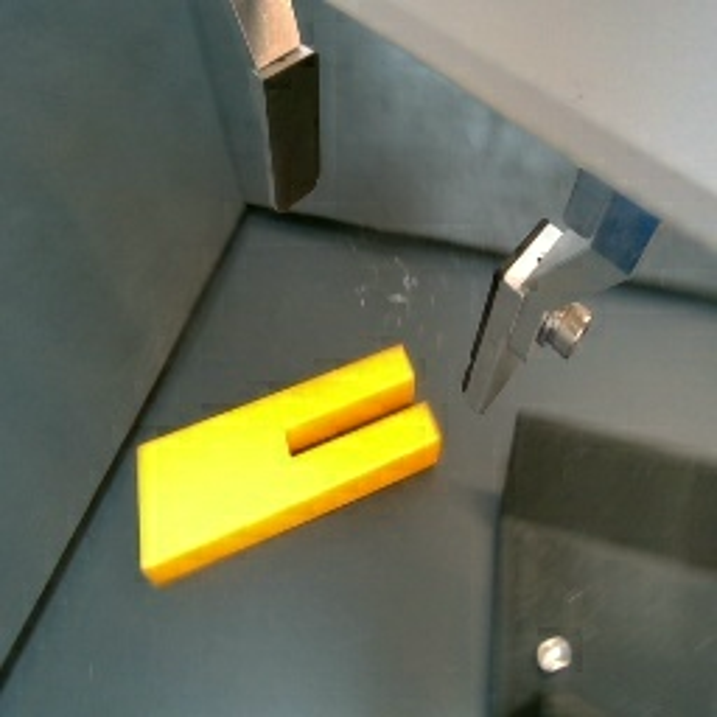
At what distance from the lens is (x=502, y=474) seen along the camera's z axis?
237 mm

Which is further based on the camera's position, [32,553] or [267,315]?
[267,315]

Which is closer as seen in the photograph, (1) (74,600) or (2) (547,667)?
(2) (547,667)

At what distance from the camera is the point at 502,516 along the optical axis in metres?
0.218

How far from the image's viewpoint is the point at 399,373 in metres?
0.245

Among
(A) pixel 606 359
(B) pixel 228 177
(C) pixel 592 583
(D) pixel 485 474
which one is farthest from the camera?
(B) pixel 228 177

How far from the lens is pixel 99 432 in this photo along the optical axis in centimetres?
23.6

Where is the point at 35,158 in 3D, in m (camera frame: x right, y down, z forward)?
(-0.171, -0.083, 0.236)

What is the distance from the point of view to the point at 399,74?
312mm

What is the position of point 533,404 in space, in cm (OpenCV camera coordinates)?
(10.8, 1.9, 25.8)

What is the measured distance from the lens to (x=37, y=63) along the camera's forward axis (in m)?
0.247

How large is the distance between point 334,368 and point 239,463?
7.9cm

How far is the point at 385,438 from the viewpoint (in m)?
0.227

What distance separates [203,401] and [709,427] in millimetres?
294

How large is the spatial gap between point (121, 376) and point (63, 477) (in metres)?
0.050

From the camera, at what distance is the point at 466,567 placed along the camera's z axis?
21.4 cm

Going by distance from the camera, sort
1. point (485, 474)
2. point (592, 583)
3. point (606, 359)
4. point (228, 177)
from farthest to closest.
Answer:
point (228, 177) > point (606, 359) > point (485, 474) > point (592, 583)

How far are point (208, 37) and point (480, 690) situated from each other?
0.371 meters

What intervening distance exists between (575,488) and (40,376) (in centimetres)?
26.8

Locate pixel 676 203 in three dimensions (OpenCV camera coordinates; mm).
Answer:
(42, -15, 56)

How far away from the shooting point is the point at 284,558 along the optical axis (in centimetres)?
21.8

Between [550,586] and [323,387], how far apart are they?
13.3 cm

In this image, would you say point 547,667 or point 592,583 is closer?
point 547,667
